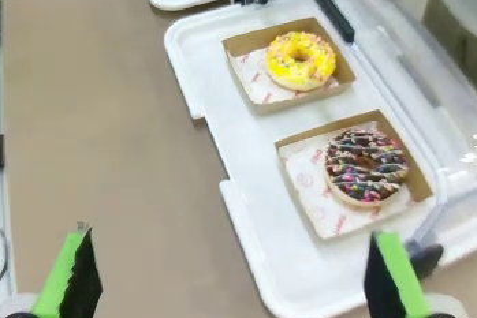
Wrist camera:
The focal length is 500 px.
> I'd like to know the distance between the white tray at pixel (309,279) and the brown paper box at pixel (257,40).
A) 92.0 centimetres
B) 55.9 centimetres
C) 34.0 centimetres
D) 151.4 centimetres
C
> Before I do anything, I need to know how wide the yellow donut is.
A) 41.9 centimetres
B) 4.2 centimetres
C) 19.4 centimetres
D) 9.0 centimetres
D
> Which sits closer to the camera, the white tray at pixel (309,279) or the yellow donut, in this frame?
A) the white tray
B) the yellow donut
A
